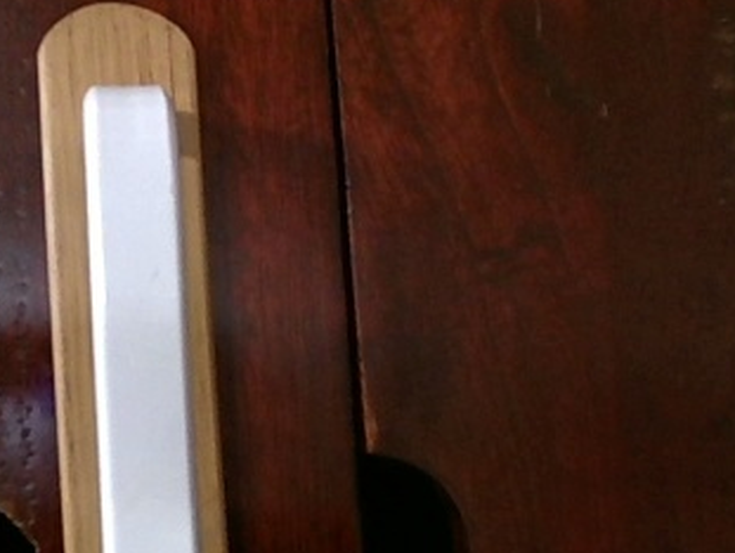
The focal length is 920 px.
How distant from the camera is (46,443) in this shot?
0.534 feet

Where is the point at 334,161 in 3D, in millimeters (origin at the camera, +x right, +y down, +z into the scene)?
(-7, -23, 181)

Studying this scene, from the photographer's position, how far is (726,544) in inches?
7.82

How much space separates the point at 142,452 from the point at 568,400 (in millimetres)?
91

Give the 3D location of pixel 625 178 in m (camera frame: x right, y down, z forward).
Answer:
(0.054, -0.021, 0.198)

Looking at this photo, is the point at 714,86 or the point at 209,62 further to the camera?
the point at 714,86

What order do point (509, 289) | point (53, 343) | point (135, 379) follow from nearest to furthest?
point (135, 379)
point (53, 343)
point (509, 289)

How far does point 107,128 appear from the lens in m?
0.142

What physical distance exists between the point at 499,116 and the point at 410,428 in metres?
0.066

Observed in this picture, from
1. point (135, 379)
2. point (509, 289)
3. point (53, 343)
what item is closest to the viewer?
point (135, 379)

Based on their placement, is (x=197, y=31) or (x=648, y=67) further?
(x=648, y=67)

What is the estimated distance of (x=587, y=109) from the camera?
197mm

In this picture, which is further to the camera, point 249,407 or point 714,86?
point 714,86

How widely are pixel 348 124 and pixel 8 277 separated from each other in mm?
72

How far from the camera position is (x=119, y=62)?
0.168 meters

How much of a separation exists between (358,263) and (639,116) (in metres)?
0.070

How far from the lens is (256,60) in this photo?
0.178m

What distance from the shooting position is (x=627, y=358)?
19.5cm

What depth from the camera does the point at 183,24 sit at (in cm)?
17.5

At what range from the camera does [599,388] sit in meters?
0.193

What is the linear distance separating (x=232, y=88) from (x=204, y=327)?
4.8 cm

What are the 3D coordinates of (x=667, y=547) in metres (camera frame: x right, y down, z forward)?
(0.061, 0.056, 0.195)

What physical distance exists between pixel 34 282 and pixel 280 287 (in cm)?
4.6
